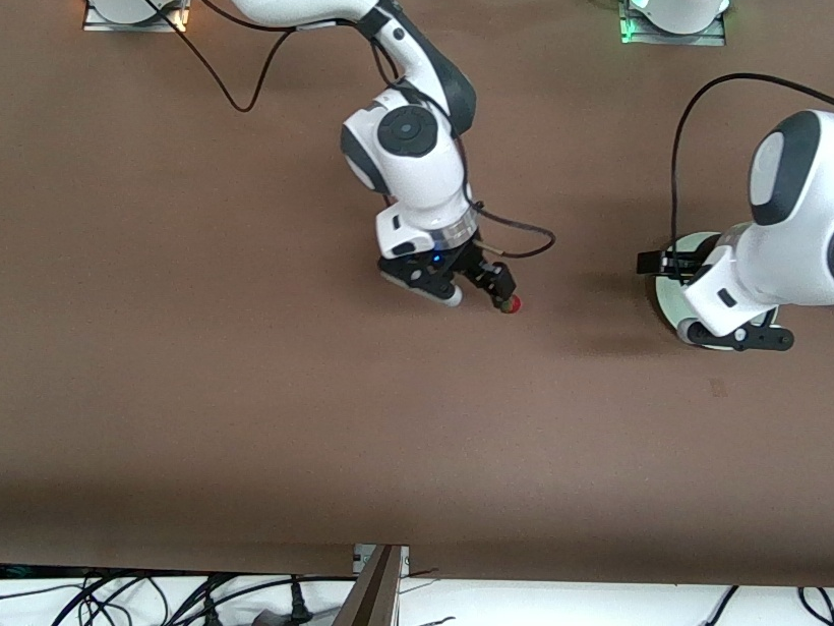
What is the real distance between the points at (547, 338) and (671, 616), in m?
0.427
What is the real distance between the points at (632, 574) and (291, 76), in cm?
99.2
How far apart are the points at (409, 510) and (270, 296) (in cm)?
39.9
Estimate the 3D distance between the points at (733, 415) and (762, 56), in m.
0.670
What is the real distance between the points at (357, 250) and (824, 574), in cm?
84.3
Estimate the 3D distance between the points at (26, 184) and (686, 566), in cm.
122.1
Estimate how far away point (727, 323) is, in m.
0.676
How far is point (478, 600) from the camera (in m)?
0.951
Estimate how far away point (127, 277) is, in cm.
110.0
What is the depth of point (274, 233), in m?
1.127
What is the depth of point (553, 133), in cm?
118.4
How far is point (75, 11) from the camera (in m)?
1.262
